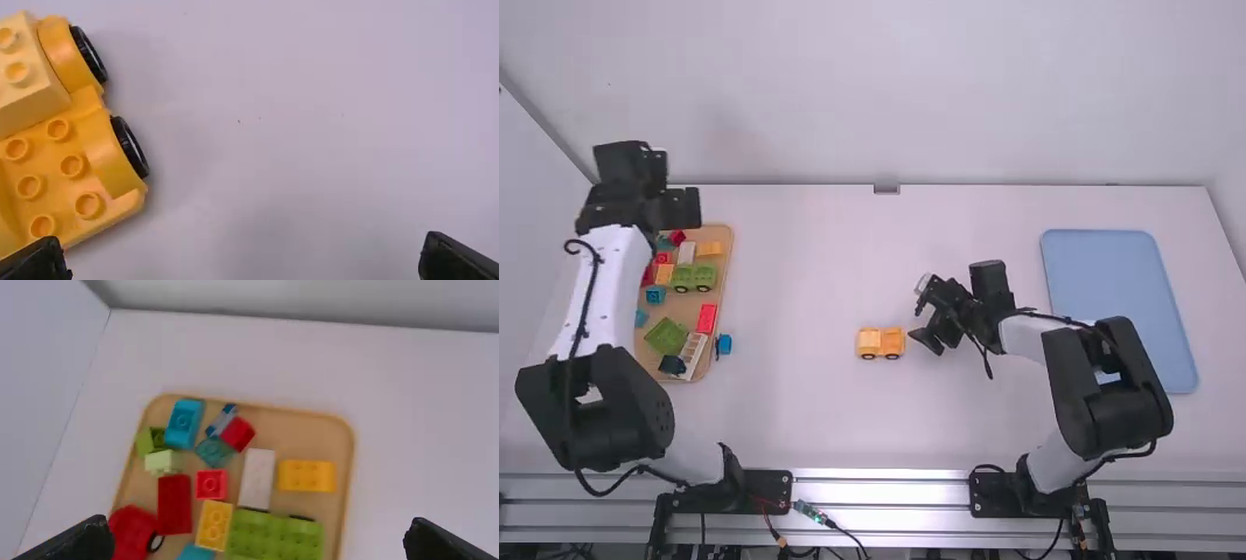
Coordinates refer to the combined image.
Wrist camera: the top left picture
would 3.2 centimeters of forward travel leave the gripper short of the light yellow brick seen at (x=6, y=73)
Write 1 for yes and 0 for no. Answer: 1
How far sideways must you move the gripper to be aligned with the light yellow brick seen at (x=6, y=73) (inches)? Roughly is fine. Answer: 3 inches left, roughly.
